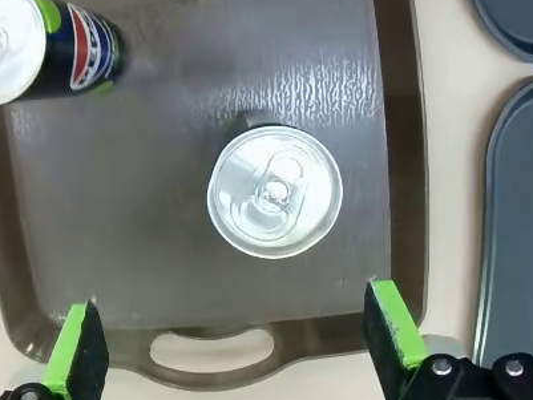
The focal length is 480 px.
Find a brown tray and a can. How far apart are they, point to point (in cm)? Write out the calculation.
Brown tray: at (173, 71), depth ~ 29.6 cm
Can: at (274, 192), depth ~ 17.8 cm
Gap across the image ~ 8.1 cm
Depth gap = 29.6 - 17.8 = 11.8 cm
Total distance = sqrt(gap across the image**2 + depth gap**2) = sqrt(8.1**2 + 11.8**2) = 14.3 cm
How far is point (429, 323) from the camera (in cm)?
30.7
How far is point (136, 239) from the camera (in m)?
0.32
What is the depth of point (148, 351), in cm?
31.5
